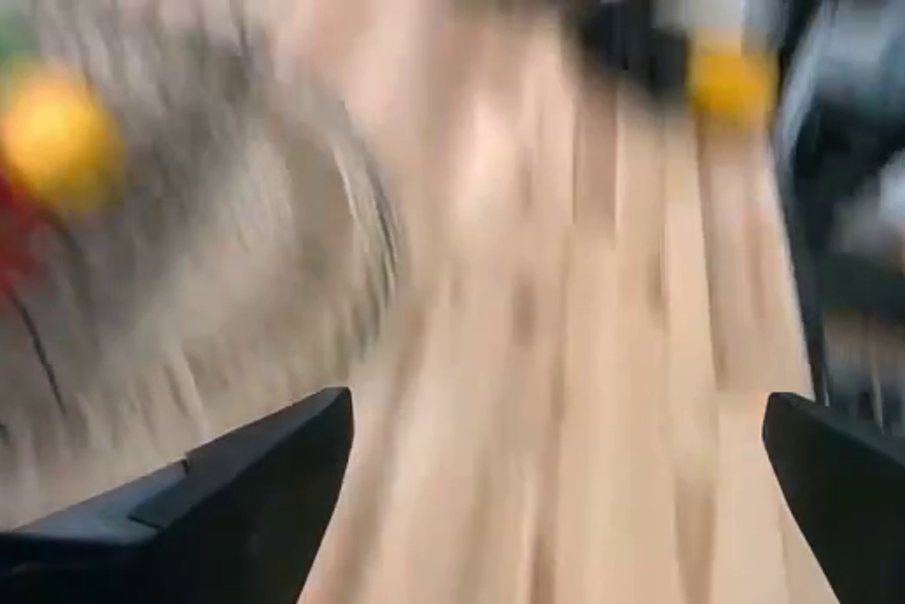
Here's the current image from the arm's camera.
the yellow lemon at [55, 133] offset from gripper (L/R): 0.267 metres left
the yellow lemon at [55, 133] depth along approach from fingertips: 0.228 metres
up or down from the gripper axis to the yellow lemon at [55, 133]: up
